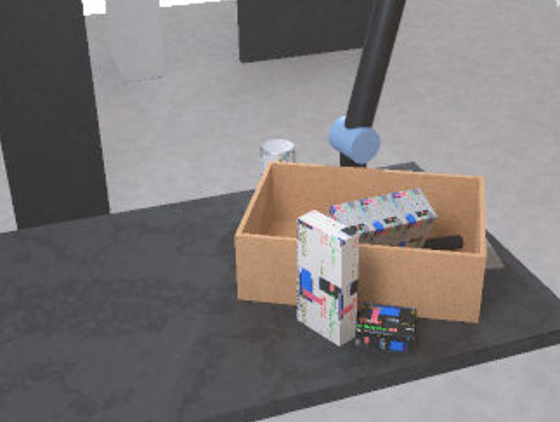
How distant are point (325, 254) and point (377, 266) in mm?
118

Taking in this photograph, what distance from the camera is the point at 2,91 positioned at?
2430 mm

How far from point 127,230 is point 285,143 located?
0.332 meters

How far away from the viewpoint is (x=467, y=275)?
1.292 meters

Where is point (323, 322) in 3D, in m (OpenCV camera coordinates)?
(0.065, 0.166, 1.296)

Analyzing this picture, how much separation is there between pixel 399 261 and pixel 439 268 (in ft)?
0.198

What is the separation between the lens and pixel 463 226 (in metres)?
1.538

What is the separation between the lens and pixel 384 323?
128.8 centimetres

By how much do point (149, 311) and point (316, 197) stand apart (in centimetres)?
38.0

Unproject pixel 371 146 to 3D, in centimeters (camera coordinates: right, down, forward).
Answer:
(16.4, -11.4, 154.2)

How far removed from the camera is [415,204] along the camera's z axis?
138.3cm

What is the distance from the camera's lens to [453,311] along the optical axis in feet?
4.360

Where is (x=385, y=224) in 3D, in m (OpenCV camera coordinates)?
(0.164, 0.022, 1.342)

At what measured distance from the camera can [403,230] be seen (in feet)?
4.481

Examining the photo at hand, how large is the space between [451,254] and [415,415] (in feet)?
4.041

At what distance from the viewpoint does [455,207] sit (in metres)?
1.523

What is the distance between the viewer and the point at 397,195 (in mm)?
1388
